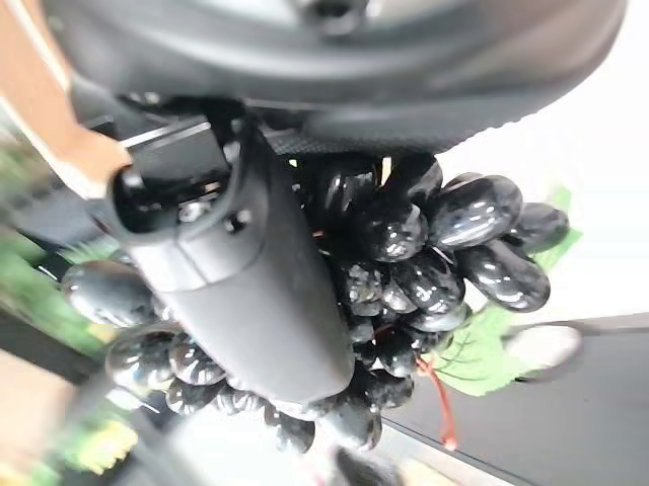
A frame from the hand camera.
range to point 74,462 (millimeters):
201
point 370,441 distance from lens (millimeters):
125
point 413,360 camera range (millimeters):
119
foreground pick, point 353,211 vs point 80,459:
point 353,211
point 34,314 range from camera (millimeters):
214
point 105,418 range from camera (millimeters):
224
